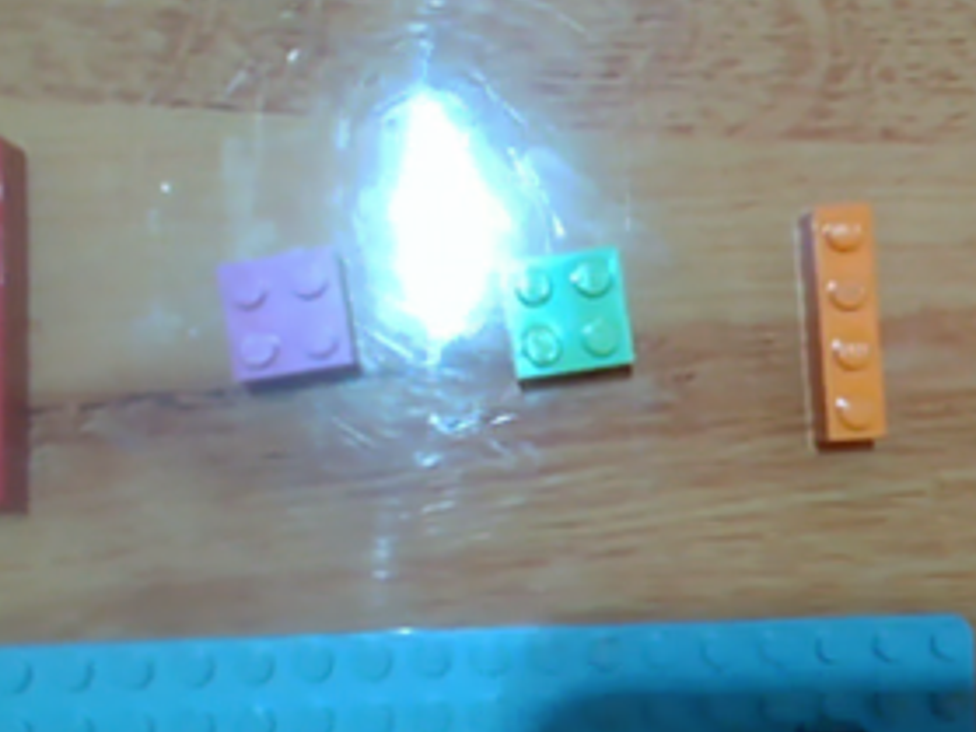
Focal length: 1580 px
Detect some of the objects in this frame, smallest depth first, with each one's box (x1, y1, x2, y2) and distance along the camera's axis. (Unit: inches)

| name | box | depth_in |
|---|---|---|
| purple lego brick | [217, 249, 357, 382] | 8.3 |
| green lego brick | [504, 249, 633, 382] | 8.4 |
| orange lego brick | [801, 203, 885, 445] | 8.5 |

